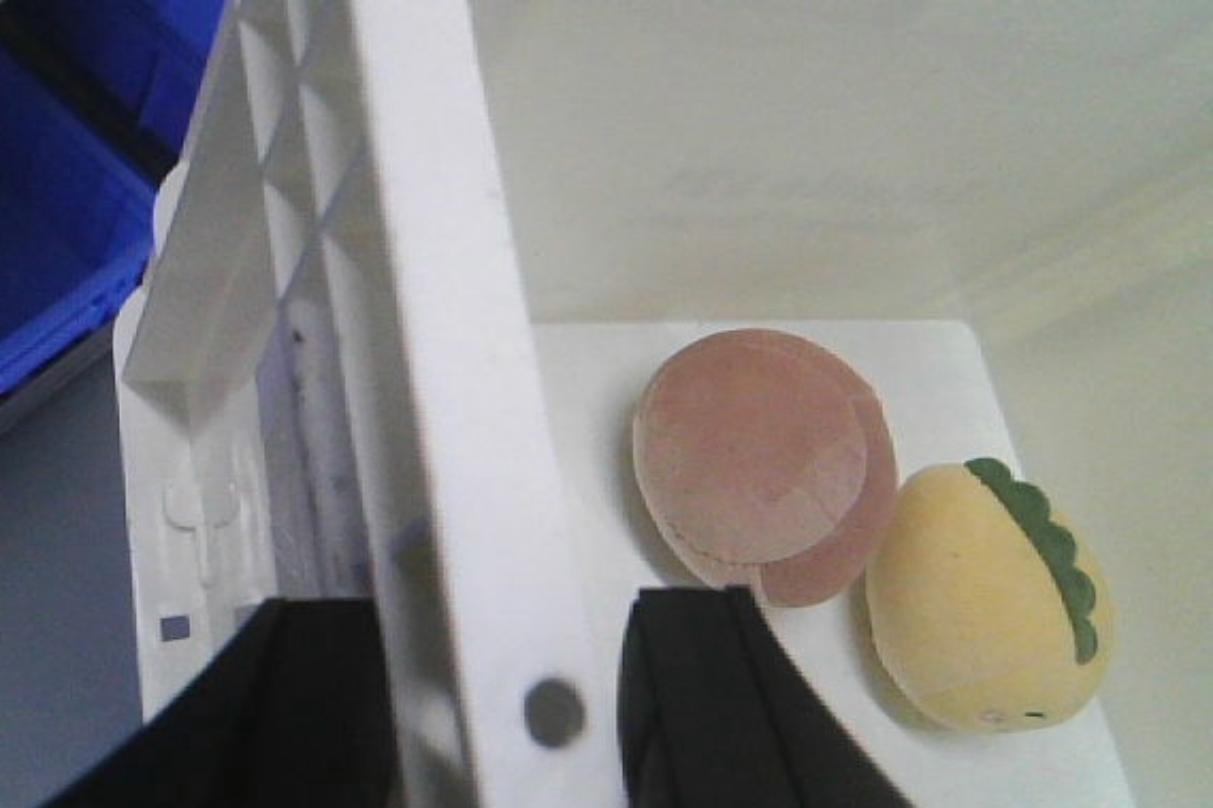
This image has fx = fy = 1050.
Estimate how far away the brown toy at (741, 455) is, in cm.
31.0
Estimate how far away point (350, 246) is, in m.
0.108
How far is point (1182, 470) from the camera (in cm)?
37.4
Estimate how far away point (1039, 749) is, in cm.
37.4
